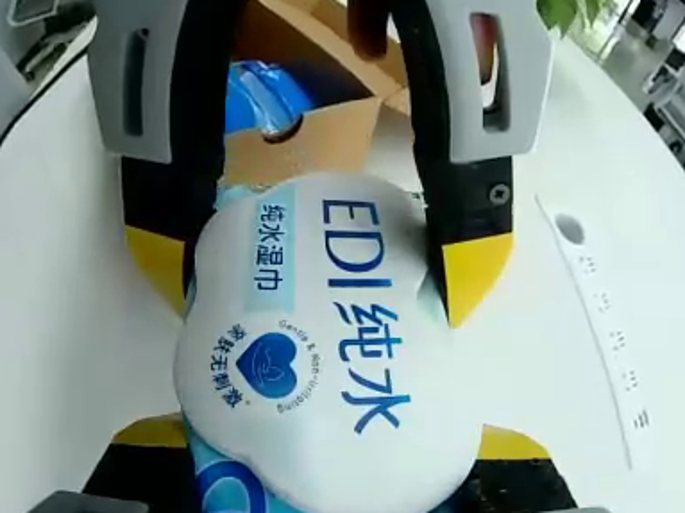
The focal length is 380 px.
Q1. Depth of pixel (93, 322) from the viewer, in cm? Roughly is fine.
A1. 20 centimetres

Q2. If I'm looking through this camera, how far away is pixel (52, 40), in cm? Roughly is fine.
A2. 140 centimetres

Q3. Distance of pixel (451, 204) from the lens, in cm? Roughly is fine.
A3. 8 centimetres

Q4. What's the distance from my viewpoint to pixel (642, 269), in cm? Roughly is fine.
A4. 35 centimetres

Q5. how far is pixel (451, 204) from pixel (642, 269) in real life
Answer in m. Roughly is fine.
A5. 0.43 metres

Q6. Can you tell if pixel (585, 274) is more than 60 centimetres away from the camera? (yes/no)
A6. no

